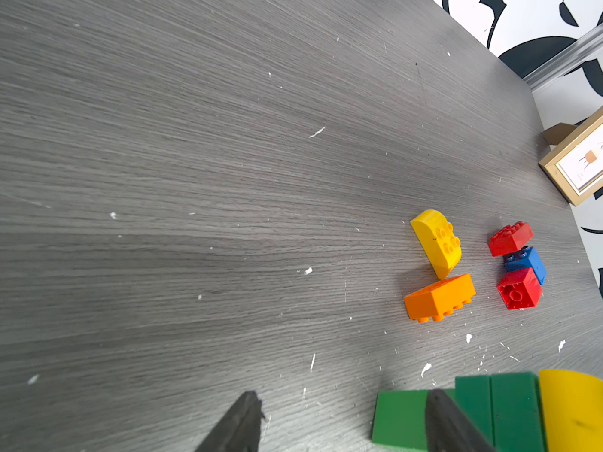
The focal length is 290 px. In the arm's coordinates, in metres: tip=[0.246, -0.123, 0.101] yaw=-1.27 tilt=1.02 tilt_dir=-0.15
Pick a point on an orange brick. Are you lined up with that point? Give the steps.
Orange brick: at (438, 296)
Where the gripper would land if it went straight down: (248, 396)
Error right in the picture ≈ 0.135 m
Error up in the picture ≈ 0.064 m
Picture right, in the arm's axes = (cos(yaw), sin(yaw)) = (cos(-1.27), sin(-1.27)) = (0.296, -0.955)
Picture up, in the arm's axes = (-sin(yaw), cos(yaw)) = (0.955, 0.296)
Move = error right × picture right + error up × picture up = 0.135 × (0.296, -0.955) + 0.064 × (0.955, 0.296) = (0.101, -0.110) m
Goal = tip + move = (0.246, -0.123) + (0.101, -0.110) = (0.347, -0.233) m
Length of the move = √(0.101² + (-0.110)²) = 0.149 m
Lined up (within 0.02 m)? 0.149 ≥ 0.02, so no
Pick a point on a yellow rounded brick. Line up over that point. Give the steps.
Yellow rounded brick: at (438, 243)
Where the gripper would land if it went straight down: (248, 396)
Error right in the picture ≈ 0.161 m
Error up in the picture ≈ 0.119 m
Picture right, in the arm's axes = (cos(yaw), sin(yaw)) = (cos(-1.27), sin(-1.27)) = (0.296, -0.955)
Picture up, in the arm's axes = (-sin(yaw), cos(yaw)) = (0.955, 0.296)
Move = error right × picture right + error up × picture up = 0.161 × (0.296, -0.955) + 0.119 × (0.955, 0.296) = (0.161, -0.119) m
Goal = tip + move = (0.246, -0.123) + (0.161, -0.119) = (0.407, -0.242) m
Length of the move = √(0.161² + (-0.119)²) = 0.200 m
Lined up to begin with (within 0.02 m)? 0.200 ≥ 0.02, so no
